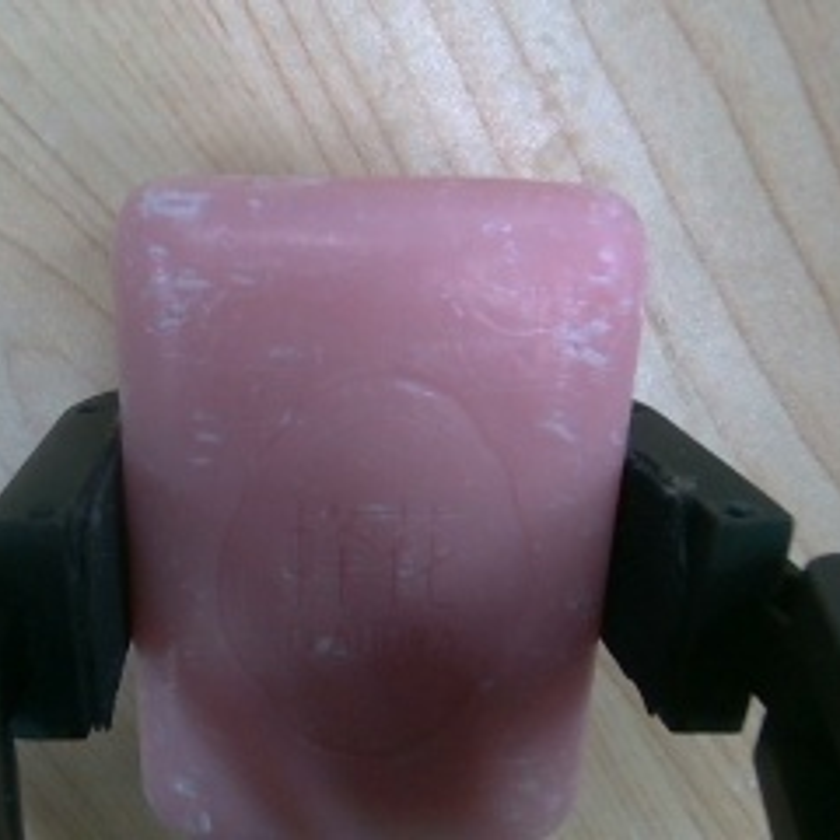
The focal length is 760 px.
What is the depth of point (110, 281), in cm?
9.6
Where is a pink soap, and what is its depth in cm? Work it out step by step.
Pixel: (376, 488)
Opposite edges: (131, 509), (614, 509)
Apparent size = 614 − 131 = 483 px
Real size ≈ 4.4 cm
Depth = focal length × real size ÷ apparent size = 760 × 4.4 ÷ 483 = 6.9 cm
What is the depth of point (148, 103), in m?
0.090
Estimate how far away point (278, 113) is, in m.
0.090
